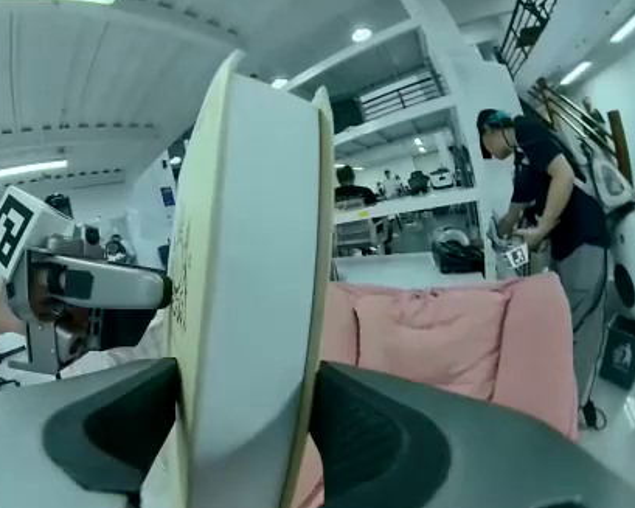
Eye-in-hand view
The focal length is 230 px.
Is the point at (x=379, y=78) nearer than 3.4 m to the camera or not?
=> yes
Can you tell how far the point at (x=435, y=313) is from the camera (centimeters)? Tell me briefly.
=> The camera is separated from the point at (x=435, y=313) by 56.6 cm.
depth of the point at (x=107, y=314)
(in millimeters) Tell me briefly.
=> The estimated depth of the point at (x=107, y=314) from the camera is 149 mm.
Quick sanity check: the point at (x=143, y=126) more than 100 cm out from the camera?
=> yes
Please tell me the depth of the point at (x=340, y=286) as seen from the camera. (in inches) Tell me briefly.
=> Measured from the camera, the point at (x=340, y=286) is 28.5 in away.
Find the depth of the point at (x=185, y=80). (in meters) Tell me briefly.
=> Looking through the camera, the point at (x=185, y=80) is about 1.930 m away.
